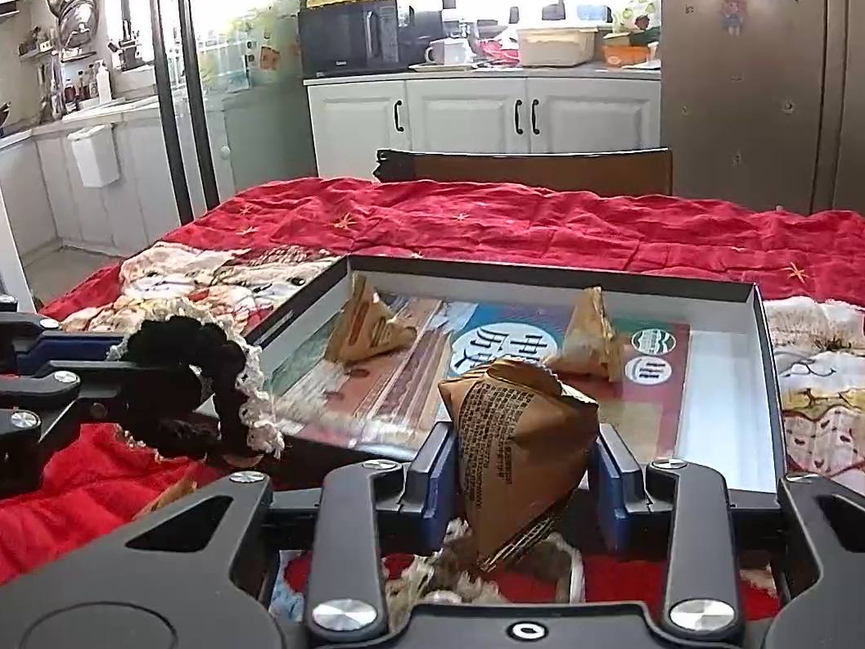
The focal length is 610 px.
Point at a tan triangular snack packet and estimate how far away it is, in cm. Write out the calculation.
Location: (591, 348)
Endpoints: (568, 324), (623, 353)
Size in the image = √((623 - 568)² + (353 - 324)²) = 62 px
Real size ≈ 3.8 cm
Distance = focal length · real size / size in the image = 610 · 3.8 / 62 = 37.4 cm
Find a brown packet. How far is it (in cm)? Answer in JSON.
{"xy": [527, 433], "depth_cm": 12.6}
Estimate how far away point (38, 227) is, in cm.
282.0
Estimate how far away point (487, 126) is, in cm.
197.3
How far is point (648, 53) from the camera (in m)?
1.836
